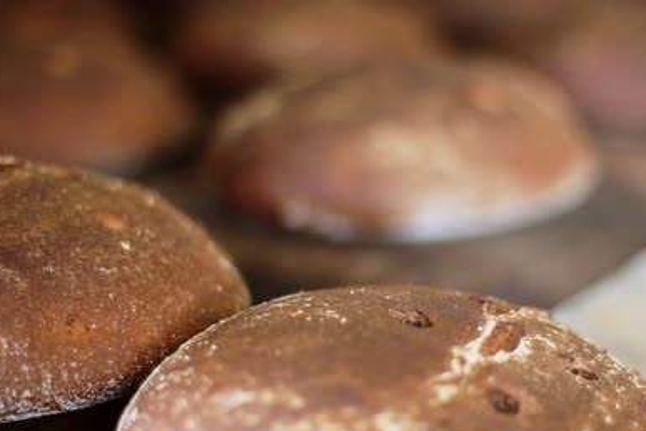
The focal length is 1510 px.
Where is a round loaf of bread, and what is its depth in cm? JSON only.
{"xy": [406, 151], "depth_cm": 91.7}
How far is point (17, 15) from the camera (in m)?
1.05
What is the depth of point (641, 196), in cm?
100.5
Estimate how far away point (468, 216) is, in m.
0.92
